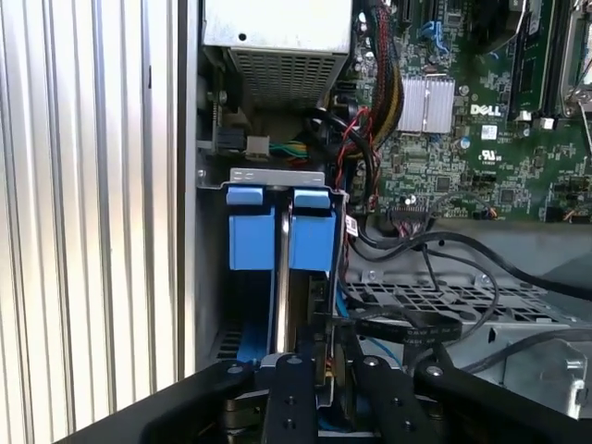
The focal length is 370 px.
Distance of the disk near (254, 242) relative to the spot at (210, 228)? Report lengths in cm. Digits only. 2.9
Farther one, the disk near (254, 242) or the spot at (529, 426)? disk near (254, 242)
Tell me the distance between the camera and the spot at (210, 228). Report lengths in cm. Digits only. 19.0
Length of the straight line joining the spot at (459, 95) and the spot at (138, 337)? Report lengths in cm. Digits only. 35.6
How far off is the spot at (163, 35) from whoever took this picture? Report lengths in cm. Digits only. 30.8
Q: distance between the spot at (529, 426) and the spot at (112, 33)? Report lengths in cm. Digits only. 36.8
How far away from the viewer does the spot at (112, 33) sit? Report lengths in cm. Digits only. 30.5
